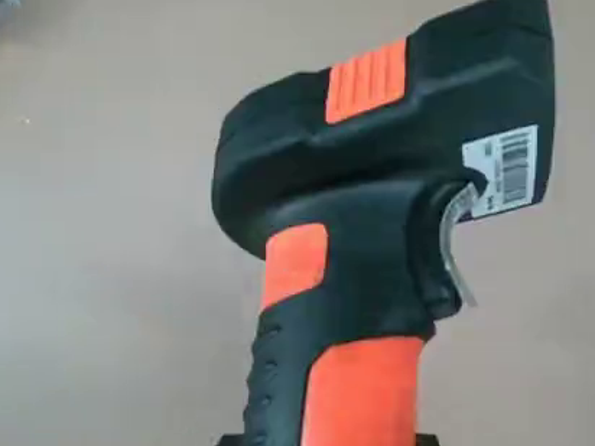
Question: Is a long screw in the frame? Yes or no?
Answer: no

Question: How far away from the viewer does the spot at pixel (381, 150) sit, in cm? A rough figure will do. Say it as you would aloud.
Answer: twelve centimetres

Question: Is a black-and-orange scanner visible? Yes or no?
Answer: yes

